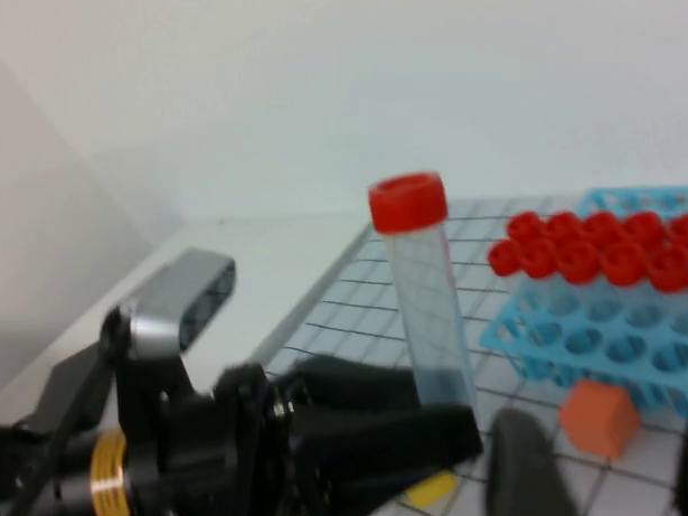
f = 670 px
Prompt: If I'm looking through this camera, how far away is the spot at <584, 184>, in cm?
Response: 75.7 centimetres

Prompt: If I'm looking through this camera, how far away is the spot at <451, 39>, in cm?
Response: 73.0 centimetres

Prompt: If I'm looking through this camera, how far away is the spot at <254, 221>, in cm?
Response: 120.9 centimetres

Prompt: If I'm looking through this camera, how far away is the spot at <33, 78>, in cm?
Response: 147.3 centimetres

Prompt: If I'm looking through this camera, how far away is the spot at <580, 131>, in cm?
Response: 71.3 centimetres

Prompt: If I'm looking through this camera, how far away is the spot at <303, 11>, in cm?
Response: 83.1 centimetres

